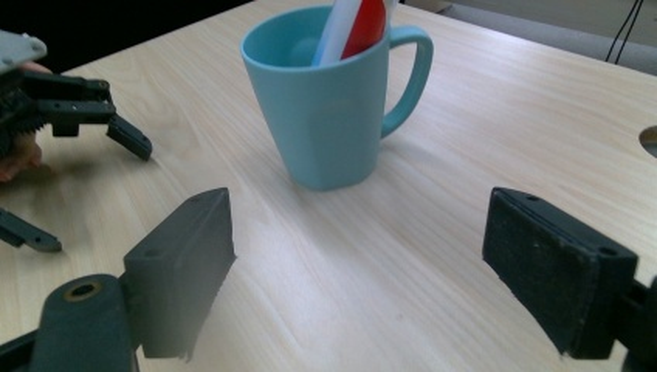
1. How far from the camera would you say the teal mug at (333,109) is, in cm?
approximately 18.7 cm
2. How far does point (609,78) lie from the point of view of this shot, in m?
approximately 0.300 m
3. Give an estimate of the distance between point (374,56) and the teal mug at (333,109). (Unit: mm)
approximately 35 mm
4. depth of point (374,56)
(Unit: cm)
approximately 17.4 cm
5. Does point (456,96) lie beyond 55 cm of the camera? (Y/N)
N
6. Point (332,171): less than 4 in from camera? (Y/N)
N
